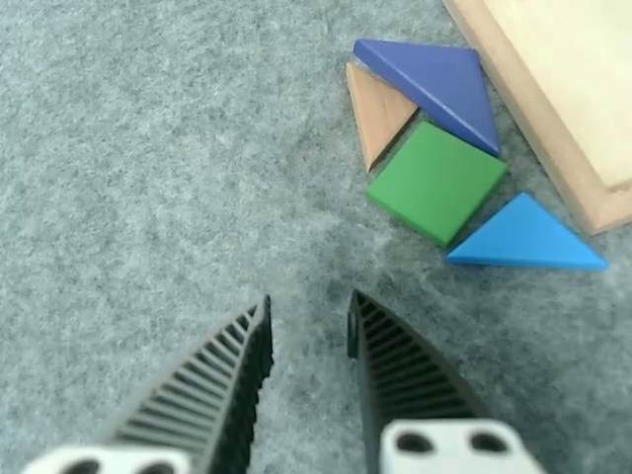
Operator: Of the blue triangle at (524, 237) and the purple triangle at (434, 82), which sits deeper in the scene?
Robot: purple triangle
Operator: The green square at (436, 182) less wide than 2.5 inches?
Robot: Yes
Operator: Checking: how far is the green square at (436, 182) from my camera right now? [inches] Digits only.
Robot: 5.8
